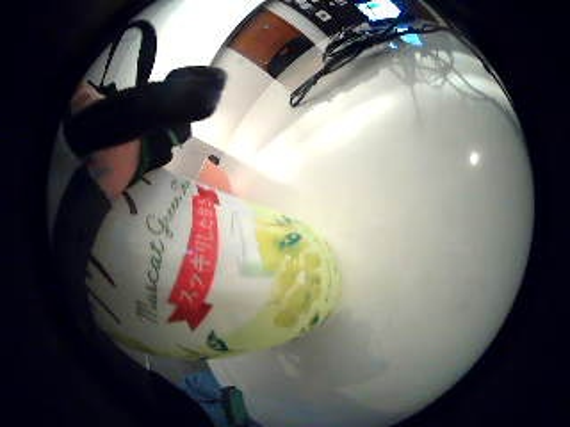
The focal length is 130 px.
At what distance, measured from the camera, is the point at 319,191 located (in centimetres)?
9.8

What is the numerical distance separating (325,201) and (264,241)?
6.0 cm

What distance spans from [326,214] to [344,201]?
0.014 m

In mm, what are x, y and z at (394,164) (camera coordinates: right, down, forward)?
(59, -23, 61)

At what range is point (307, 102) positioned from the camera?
0.569ft

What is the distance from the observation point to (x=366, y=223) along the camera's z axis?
2.58 inches

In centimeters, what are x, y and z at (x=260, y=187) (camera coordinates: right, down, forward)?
(-3.8, -2.4, 17.9)

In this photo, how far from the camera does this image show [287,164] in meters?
0.145

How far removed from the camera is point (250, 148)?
30.5cm

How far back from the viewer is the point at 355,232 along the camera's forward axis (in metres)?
0.068

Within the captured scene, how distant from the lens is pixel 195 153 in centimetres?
180.7

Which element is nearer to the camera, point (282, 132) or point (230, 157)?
point (282, 132)

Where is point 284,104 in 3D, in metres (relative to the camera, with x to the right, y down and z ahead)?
(-0.012, -0.227, 0.254)

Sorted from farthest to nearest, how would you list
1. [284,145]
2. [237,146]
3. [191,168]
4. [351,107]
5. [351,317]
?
[191,168]
[237,146]
[284,145]
[351,107]
[351,317]

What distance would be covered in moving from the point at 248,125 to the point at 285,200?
1.632 feet

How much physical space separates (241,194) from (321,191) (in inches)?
6.85

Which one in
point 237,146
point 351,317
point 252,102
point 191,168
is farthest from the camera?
point 191,168

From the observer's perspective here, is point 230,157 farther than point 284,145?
Yes

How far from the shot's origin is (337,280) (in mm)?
61

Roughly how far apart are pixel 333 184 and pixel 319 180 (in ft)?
0.046

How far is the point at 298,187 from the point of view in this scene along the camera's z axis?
0.118 metres

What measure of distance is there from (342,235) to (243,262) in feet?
0.194

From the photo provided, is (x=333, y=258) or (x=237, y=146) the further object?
(x=237, y=146)
